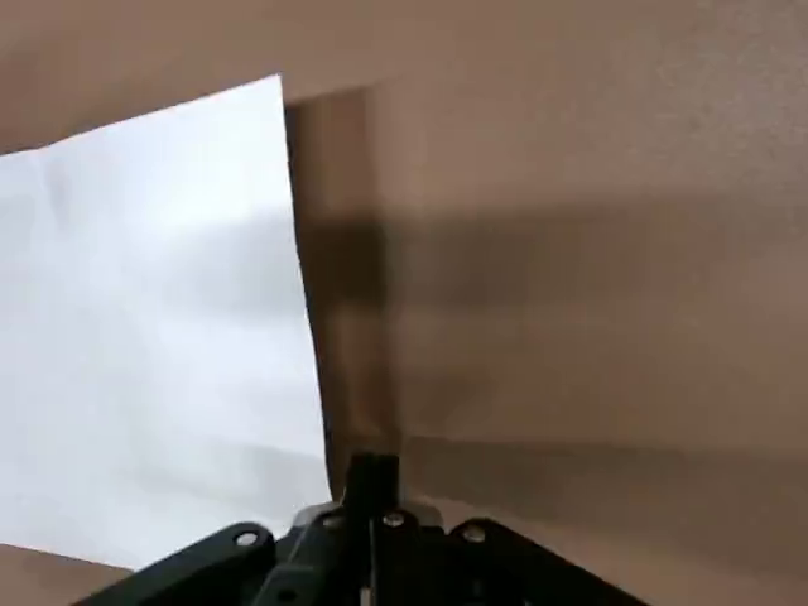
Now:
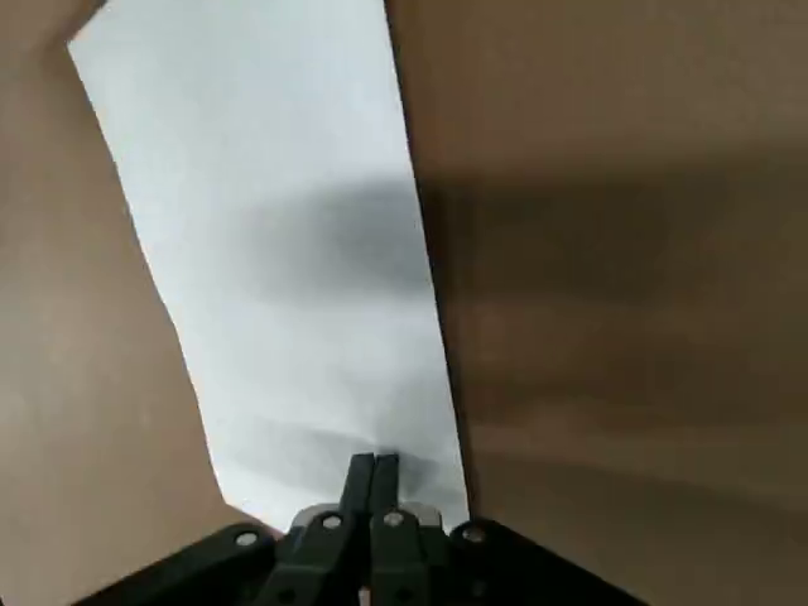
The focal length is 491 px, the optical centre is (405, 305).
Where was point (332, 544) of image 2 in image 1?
on the gripper
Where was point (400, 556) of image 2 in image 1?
on the gripper
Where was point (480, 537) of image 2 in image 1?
on the gripper
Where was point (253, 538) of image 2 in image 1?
on the gripper
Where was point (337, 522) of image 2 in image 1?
on the gripper
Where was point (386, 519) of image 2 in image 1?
on the gripper
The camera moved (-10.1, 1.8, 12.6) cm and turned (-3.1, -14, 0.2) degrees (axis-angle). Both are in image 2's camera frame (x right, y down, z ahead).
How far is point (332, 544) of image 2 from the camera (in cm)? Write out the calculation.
In image 1: it moves with the camera, so can't triangulate
Estimated depth ≈ 10.0 cm
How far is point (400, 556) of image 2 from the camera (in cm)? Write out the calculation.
In image 1: it moves with the camera, so can't triangulate
Estimated depth ≈ 9.1 cm
